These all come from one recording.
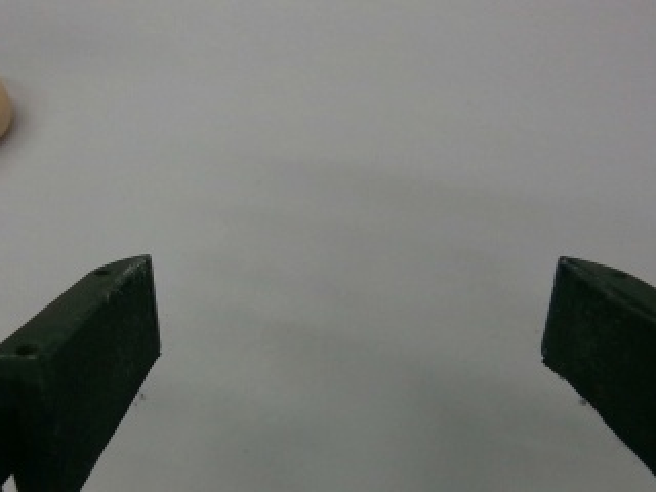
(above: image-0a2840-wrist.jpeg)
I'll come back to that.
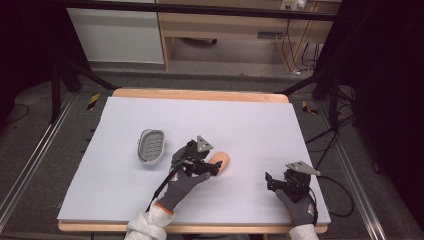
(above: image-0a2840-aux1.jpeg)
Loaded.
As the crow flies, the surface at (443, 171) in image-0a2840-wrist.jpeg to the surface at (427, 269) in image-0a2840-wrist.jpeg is 4.5 cm.
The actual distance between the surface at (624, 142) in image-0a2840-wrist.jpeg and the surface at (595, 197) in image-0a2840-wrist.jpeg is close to 3.6 cm.
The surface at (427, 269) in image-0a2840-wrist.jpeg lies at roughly 14.6 cm from the camera.
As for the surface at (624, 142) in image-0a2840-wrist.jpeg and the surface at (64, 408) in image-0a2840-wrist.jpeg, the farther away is the surface at (624, 142) in image-0a2840-wrist.jpeg.
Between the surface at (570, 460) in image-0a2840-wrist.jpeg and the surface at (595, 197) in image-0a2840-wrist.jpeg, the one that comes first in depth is the surface at (570, 460) in image-0a2840-wrist.jpeg.
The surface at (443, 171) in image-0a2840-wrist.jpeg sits 17.0 cm from the camera.
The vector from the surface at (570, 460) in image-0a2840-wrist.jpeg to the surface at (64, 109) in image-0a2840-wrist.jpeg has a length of 22.2 cm.
